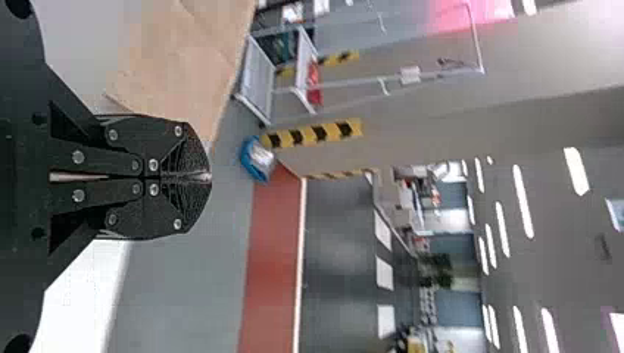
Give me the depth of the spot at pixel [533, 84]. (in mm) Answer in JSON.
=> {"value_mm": 1880}
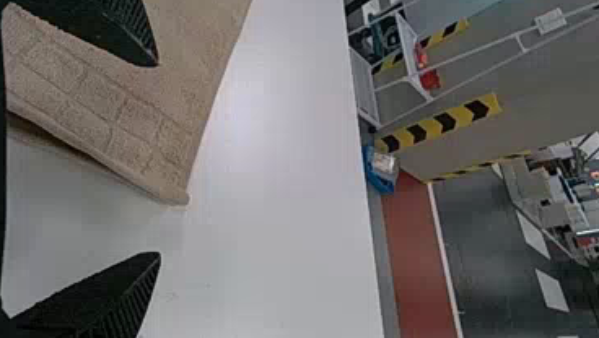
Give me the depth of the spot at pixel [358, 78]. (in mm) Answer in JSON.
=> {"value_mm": 2408}
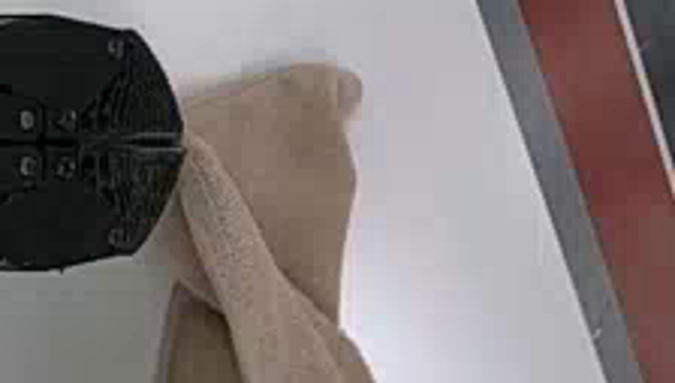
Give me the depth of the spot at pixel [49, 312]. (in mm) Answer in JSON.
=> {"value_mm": 312}
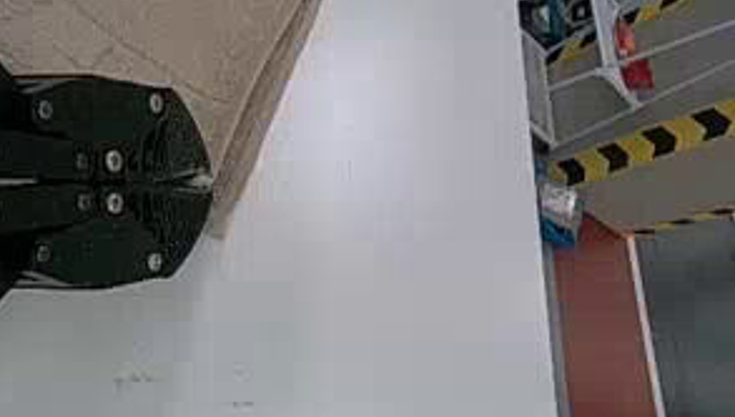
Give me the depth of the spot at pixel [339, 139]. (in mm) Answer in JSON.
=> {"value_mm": 337}
